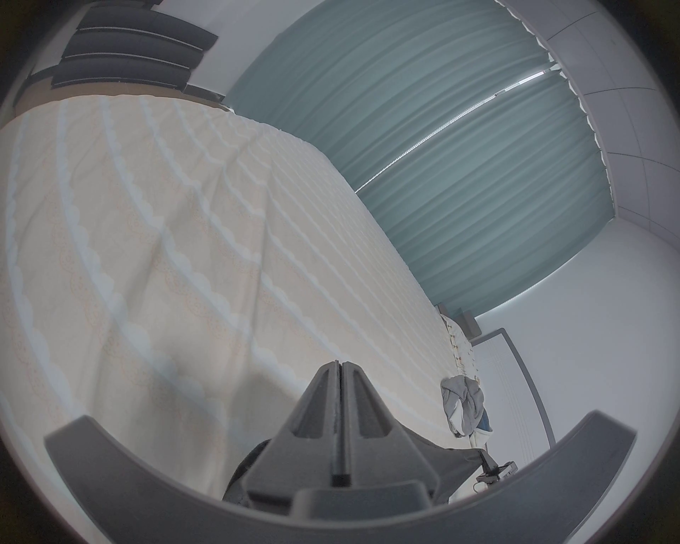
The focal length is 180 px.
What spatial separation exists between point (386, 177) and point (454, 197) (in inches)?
21.83

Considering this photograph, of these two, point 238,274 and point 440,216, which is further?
point 440,216

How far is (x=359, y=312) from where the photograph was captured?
0.373 metres

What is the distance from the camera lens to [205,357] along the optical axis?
127 millimetres

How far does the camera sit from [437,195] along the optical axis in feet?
4.105

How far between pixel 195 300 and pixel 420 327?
750 mm

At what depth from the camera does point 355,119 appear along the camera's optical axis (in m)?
1.116

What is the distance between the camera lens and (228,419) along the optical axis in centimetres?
11.1

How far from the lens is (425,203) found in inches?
51.41

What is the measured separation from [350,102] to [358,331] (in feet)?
5.055

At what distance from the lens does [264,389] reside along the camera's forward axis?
153 mm

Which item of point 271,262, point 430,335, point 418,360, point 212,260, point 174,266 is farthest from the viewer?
point 430,335

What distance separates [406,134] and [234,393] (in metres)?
1.571

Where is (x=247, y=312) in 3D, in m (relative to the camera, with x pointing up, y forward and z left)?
(-0.042, 0.178, 0.095)

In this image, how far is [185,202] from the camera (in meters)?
0.171

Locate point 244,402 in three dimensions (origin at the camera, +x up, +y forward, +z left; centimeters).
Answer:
(-11.6, 13.1, 8.3)

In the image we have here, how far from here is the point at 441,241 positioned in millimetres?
1416

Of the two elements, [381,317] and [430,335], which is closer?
[381,317]

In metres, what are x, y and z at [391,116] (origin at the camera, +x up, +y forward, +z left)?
(1.118, 1.049, -0.378)

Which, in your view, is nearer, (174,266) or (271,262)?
(174,266)

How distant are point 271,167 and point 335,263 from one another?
10.92 inches

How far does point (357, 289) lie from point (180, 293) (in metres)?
0.341

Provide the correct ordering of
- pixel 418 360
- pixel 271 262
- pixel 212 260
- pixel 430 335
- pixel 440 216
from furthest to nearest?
pixel 440 216, pixel 430 335, pixel 418 360, pixel 271 262, pixel 212 260
